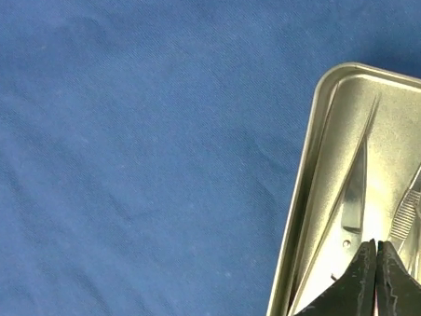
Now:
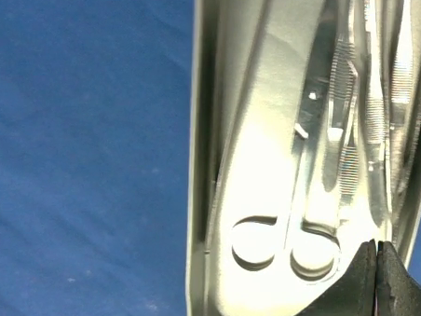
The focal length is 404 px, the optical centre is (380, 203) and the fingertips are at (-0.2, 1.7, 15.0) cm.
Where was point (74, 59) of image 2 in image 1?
[189, 176]
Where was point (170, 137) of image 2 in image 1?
[248, 249]
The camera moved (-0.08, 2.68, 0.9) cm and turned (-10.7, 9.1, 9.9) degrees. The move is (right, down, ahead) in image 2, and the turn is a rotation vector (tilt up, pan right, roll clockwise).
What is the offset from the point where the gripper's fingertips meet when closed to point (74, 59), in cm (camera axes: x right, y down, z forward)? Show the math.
In image 1: (189, 176)
Lens distortion: small
Without the rotation = (189, 176) rotated by (10.7, -9.1, -9.9) degrees = (88, 136)
Parallax in y = 136 - 59 = 77 px
Pixels from centre = 136 - 203 = -67 px
Depth = (focal length * move down - pixels from centre * move ahead) / parallax = (404 * 2.68 - (-67) * 0.9) / 77 = (1082.72 - (-60.3)) / 77 = 1143.02 / 77 = 14.8 cm
Right of the camera: about -11.4 cm
Down from the camera: about -5.4 cm
Offset = (right, down, depth) - fingertips = (-11.4, -5.4, 14.8) - (-0.2, 1.7, 15.0) = (-11.2, -7.1, -0.2) cm
If I closed now, would that point be between the fingertips? no
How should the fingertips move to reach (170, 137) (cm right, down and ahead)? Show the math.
In image 1: (248, 249)
Lens distortion: small
Without the rotation = (248, 249) rotated by (10.7, -9.1, -9.9) degrees = (178, 203)
Parallax in y = 203 - 137 = 66 px
Pixels from centre = 203 - 203 = 0 px
Depth = (focal length * move down - pixels from centre * move ahead) / parallax = (404 * 2.68 - 0 * 0.9) / 66 = (1082.72 - 0) / 66 = 1082.72 / 66 = 16.4 cm
Right of the camera = (x - centre x) * depth / focal length = (170 - 380) * 16.4 / 404 = -8.5 cm
Down from the camera = (y - centre y) * depth / focal length = (137 - 203) * 16.4 / 404 = -2.7 cm
Offset = (right, down, depth) - fingertips = (-8.5, -2.7, 16.4) - (-0.2, 1.7, 15.0) = (-8.3, -4.4, 1.4) cm
If I closed now, would that point be between the fingertips? no
